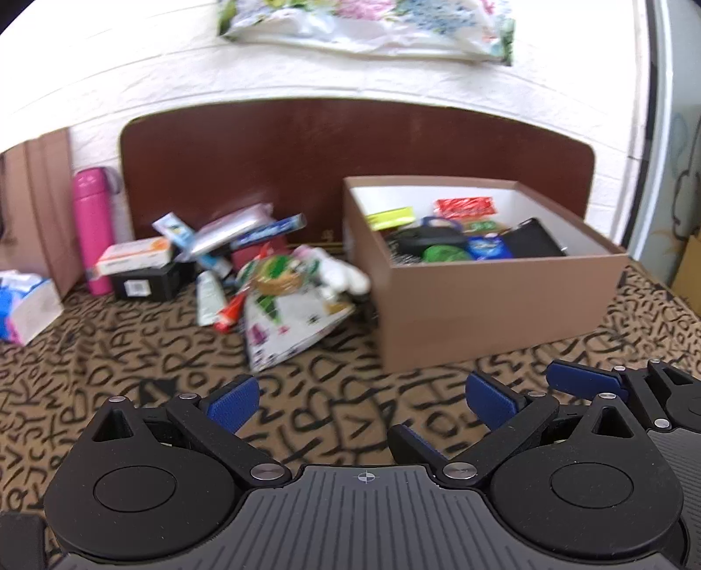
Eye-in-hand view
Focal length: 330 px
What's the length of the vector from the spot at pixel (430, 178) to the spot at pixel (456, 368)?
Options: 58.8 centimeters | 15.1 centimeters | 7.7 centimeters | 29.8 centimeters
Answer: 29.8 centimeters
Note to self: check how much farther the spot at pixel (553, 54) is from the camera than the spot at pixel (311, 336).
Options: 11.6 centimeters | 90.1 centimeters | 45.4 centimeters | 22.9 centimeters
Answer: 11.6 centimeters
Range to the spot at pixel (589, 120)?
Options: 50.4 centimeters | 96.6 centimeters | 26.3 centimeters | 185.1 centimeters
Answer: 50.4 centimeters
